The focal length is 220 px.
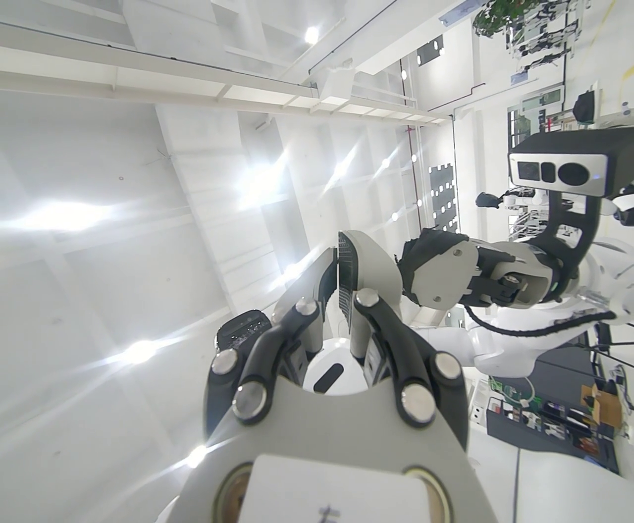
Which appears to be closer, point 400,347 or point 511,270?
point 400,347

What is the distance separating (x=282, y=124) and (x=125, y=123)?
172.1cm

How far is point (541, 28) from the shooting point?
12.222ft

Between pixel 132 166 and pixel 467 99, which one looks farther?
pixel 467 99

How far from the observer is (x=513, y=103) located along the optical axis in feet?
16.540

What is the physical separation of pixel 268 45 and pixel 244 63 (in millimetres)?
649

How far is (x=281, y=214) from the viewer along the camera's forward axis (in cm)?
344.3

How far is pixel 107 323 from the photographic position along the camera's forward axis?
80.38 inches

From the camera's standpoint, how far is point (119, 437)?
2.163m

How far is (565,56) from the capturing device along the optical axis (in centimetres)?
393.1

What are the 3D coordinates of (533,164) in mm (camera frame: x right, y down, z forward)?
(162, -66, 181)

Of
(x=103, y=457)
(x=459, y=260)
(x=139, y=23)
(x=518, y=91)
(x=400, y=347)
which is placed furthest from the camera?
(x=518, y=91)

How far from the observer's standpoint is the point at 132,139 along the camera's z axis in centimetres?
218.8

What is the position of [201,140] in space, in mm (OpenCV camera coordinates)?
(-1448, -1118, 2368)

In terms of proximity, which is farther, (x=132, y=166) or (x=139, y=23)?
(x=132, y=166)

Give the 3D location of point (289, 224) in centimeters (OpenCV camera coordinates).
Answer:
(-73.7, -32.8, 351.4)

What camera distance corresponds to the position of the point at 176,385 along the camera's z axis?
100.21 inches

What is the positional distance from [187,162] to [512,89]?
645.3 centimetres

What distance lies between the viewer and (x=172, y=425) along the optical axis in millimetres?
2502

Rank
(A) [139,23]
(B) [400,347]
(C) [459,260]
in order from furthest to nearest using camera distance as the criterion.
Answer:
(A) [139,23] > (C) [459,260] > (B) [400,347]

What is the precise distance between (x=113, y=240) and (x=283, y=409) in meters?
2.889

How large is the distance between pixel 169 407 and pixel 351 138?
4869mm

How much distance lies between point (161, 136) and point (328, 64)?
6.601ft
